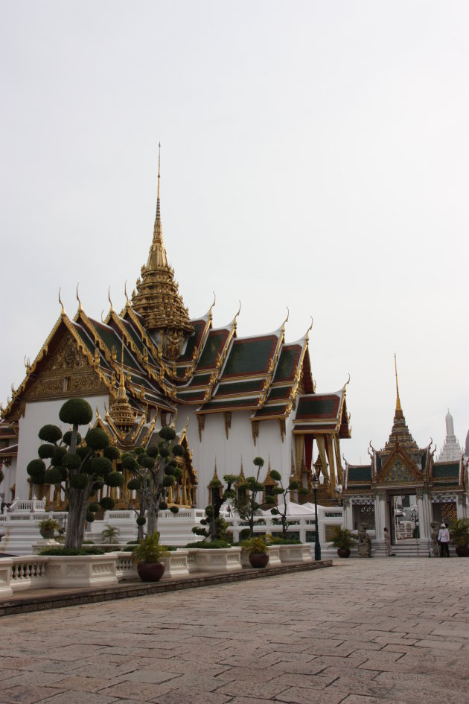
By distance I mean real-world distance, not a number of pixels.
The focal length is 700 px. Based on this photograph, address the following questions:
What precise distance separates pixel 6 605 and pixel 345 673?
450 centimetres

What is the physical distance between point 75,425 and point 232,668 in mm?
7342

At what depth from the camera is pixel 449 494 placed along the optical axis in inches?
885

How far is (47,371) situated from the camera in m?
27.7

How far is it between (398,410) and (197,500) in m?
9.37

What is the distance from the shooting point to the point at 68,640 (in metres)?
5.70

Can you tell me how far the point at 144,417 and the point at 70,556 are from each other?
1457 cm

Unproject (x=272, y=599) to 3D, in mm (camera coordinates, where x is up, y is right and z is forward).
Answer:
(-3119, 484, 8883)

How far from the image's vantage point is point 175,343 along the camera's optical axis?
33.0 metres

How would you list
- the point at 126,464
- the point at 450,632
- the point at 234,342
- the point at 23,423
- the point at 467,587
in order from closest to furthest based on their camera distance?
the point at 450,632
the point at 467,587
the point at 126,464
the point at 23,423
the point at 234,342

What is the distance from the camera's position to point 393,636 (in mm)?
5645

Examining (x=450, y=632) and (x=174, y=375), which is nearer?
(x=450, y=632)

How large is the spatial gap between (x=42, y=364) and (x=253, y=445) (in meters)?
9.24

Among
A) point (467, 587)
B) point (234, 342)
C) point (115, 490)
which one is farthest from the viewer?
point (234, 342)

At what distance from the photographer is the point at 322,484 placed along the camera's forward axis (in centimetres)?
3014

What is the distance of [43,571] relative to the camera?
9750 mm

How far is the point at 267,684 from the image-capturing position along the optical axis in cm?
405

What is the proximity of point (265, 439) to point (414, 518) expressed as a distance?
18017 mm

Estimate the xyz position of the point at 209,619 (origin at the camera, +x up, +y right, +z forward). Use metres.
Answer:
(-2.63, -0.25, 6.92)

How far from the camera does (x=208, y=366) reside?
31969 mm

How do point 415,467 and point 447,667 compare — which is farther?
point 415,467

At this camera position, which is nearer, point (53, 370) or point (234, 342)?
point (53, 370)

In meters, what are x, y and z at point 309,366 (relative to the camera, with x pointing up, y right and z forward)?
(-0.69, 3.64, 34.22)
